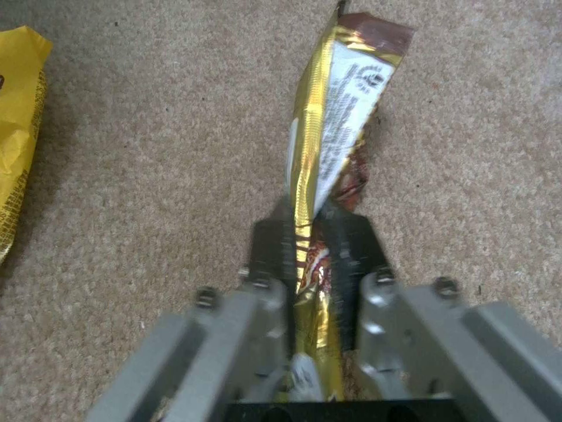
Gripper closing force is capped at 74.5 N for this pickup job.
Estimate depth: the gold foil wrapper @ x=328, y=123. In meters, please. Just the number.
Answer: 0.097
How much distance separates the camera from pixel x=324, y=163 (meters)? Just the number.
Answer: 0.097
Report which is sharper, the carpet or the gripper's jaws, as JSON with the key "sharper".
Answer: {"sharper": "carpet"}
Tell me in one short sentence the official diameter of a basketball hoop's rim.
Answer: A regulation basketball rim is 18 inches (about 46 cm) in diameter.
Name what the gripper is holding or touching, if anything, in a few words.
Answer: A gold and brown wrapper
Does pixel x=23, y=46 lie beyond 0.2 metres of the camera? (yes/no)
Answer: no
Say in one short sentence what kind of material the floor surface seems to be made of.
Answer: The floor seems to be covered in a short-pile fabric carpet.
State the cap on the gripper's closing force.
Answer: 74.5 N
